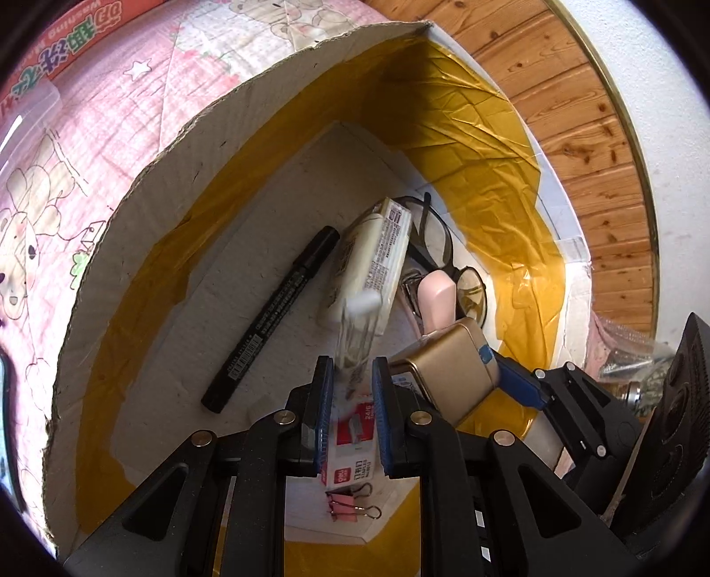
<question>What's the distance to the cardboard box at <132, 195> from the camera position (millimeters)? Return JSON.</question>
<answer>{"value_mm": 34}</answer>
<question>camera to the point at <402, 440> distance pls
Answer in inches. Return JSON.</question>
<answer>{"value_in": 2.9}</answer>
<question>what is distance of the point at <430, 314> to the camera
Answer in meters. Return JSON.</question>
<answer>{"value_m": 0.184}</answer>
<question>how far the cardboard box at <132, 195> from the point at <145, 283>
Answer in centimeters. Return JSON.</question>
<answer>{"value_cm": 4.2}</answer>
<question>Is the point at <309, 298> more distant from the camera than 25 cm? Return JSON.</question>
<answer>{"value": false}</answer>
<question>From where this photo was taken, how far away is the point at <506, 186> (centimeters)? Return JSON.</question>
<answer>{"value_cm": 16.7}</answer>
